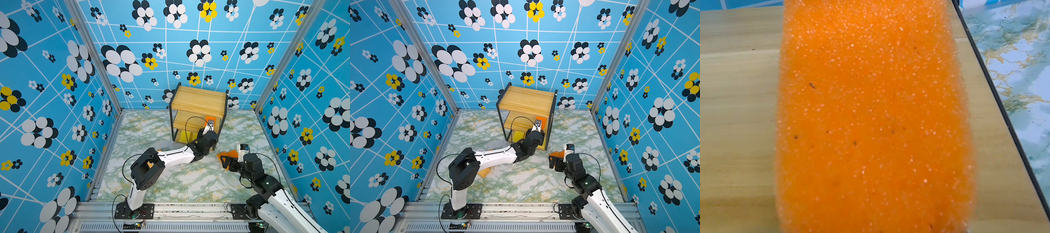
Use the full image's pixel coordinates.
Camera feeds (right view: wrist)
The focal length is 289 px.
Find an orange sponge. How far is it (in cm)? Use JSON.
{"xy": [873, 108], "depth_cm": 9.9}
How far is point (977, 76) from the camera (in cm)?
16.4
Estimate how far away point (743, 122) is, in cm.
14.7
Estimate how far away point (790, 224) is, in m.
0.083
